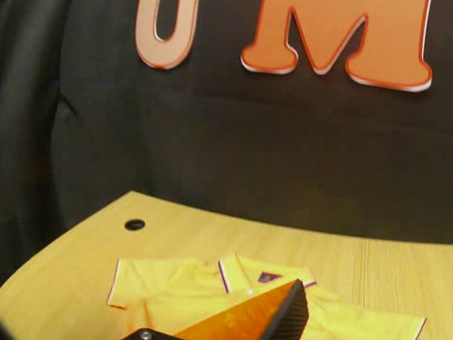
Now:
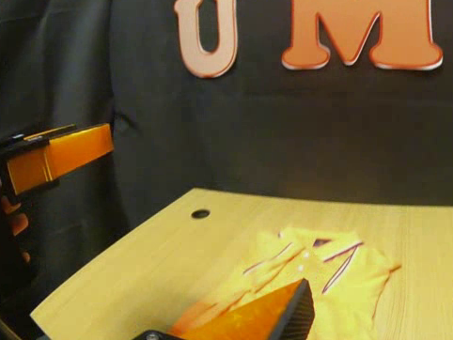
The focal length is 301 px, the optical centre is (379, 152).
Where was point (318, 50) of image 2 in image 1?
[285, 51]
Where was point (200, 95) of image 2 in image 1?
[148, 87]
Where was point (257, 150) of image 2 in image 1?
[203, 160]
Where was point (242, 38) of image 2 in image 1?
[201, 27]
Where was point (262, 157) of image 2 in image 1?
[207, 168]
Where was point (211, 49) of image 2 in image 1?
[166, 36]
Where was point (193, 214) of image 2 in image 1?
[126, 224]
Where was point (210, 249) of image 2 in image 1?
[144, 266]
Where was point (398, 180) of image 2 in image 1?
[358, 211]
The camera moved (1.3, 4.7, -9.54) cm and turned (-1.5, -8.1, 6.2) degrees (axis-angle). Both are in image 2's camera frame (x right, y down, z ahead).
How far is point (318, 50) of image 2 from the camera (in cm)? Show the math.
Match in image 1: (285, 51)
Lens distortion: too large to triangulate
Depth ≈ 59.6 cm
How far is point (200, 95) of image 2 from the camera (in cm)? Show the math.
Match in image 1: (148, 87)
Lens distortion: too large to triangulate
Depth ≈ 69.0 cm
